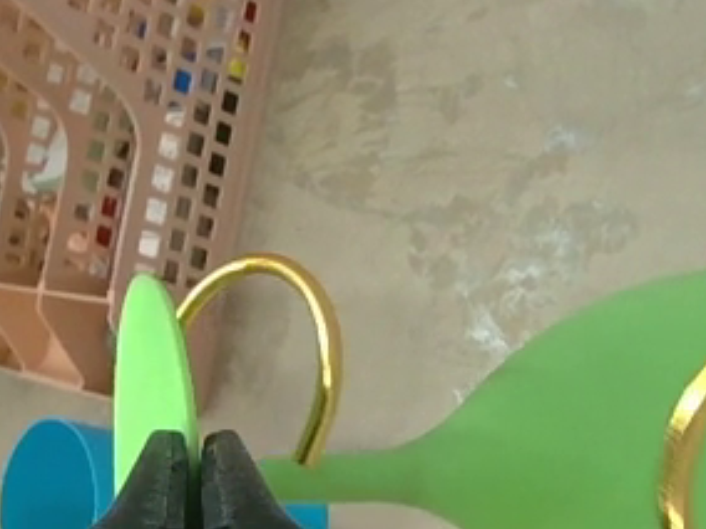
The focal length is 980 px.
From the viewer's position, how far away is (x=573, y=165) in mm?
500

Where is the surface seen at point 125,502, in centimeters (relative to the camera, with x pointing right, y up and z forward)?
(-2.5, -2.7, 10.6)

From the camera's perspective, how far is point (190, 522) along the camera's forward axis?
4.36 inches

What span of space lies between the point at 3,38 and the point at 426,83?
25.8cm

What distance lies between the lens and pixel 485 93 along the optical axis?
543mm

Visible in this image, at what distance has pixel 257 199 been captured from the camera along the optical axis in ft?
2.097

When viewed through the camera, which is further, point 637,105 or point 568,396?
point 637,105

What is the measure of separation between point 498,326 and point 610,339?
315 millimetres

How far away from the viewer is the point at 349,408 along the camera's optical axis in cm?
55.4

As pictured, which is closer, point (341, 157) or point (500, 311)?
point (500, 311)

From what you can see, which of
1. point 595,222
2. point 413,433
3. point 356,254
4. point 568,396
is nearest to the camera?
point 568,396

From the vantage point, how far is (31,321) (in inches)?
27.34

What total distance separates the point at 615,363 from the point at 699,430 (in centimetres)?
1.9

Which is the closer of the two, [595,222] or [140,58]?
[595,222]

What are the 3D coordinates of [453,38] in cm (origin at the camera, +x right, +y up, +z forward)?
(5.3, 12.4, 56.5)

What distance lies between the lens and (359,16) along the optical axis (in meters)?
0.615

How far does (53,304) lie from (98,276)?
0.037 metres

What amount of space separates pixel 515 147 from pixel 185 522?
438mm

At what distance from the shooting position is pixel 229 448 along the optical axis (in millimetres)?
131

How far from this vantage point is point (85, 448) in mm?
439

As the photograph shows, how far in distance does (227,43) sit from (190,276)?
0.492 ft

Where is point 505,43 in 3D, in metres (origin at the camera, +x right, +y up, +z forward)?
(0.078, 0.115, 0.541)

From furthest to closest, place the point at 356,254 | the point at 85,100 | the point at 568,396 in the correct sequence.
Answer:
1. the point at 85,100
2. the point at 356,254
3. the point at 568,396
